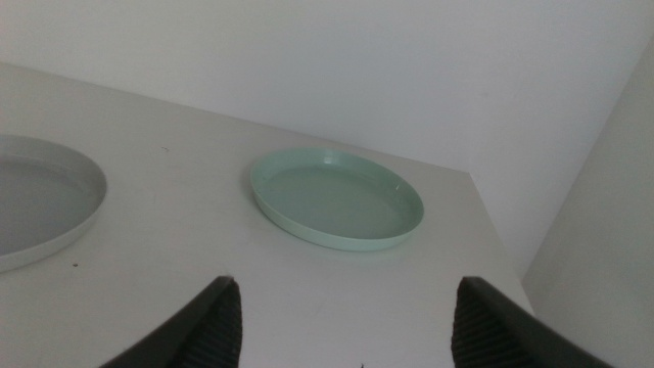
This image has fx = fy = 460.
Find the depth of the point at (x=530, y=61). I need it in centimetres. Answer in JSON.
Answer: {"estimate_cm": 59.1}
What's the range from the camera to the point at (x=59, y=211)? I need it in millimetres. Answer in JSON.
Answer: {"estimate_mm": 386}
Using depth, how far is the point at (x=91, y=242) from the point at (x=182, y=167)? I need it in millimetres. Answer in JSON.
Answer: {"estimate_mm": 155}
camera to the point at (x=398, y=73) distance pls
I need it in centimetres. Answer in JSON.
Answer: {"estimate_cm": 60.7}
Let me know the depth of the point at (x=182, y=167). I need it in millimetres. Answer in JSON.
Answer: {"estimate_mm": 500}
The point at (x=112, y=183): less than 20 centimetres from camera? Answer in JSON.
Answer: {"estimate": false}
